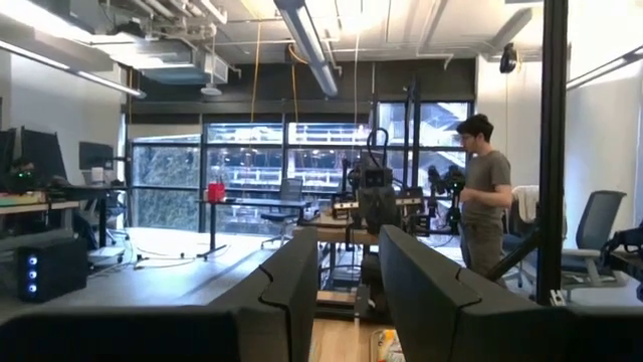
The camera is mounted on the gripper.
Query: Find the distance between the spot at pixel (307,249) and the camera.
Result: 0.3 feet
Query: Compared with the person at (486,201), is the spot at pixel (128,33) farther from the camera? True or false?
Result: true
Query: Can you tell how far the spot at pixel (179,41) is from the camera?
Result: 13.8 feet
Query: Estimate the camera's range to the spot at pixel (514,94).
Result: 14.3 feet
